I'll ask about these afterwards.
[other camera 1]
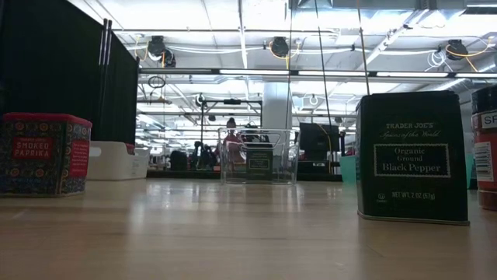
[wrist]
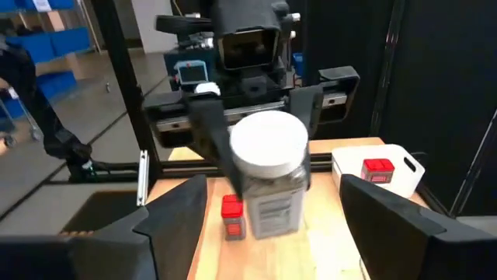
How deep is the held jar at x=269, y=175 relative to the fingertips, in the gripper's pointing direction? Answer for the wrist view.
35 mm

